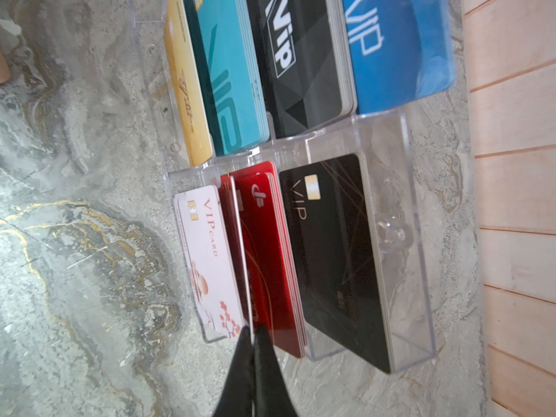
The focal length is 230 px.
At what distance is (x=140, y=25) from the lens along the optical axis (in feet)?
0.478

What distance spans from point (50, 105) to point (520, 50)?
1.324 ft

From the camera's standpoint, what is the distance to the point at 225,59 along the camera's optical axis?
0.107 m

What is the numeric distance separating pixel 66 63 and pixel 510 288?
0.451 meters

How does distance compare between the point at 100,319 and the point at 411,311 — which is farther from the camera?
the point at 411,311

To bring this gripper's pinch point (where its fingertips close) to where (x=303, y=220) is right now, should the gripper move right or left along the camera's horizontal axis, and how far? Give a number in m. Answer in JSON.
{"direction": "right", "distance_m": 0.025}

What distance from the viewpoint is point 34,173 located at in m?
0.127

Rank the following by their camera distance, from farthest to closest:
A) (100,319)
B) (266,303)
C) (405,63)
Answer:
1. (100,319)
2. (266,303)
3. (405,63)

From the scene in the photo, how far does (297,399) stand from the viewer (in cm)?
20.1

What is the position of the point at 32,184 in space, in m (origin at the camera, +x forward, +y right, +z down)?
(0.127, -0.152, -0.014)

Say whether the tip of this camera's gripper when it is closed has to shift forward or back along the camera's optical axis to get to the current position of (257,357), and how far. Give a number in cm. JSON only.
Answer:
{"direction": "back", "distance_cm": 2.0}

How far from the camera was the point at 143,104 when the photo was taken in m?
0.148

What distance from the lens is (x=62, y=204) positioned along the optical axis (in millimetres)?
133

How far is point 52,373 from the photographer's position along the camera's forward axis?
0.444ft

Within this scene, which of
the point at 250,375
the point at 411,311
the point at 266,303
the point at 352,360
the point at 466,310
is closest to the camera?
the point at 250,375

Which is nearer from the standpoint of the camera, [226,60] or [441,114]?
[226,60]

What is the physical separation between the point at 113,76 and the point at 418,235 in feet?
0.928

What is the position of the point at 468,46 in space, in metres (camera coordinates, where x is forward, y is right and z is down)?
(0.287, 0.211, -0.171)

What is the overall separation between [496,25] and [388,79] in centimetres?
28.1

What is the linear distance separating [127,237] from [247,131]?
0.361 ft

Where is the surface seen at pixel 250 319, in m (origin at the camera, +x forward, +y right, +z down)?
(0.114, -0.014, 0.051)

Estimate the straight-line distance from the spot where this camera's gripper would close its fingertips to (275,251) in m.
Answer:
0.035

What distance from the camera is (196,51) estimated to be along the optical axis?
11.7cm

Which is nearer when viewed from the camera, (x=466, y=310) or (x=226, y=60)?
(x=226, y=60)

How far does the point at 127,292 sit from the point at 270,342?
12.1 centimetres

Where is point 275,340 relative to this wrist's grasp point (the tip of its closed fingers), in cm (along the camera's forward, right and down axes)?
(2.2, 1.0, 1.2)

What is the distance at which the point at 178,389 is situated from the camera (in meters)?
0.165
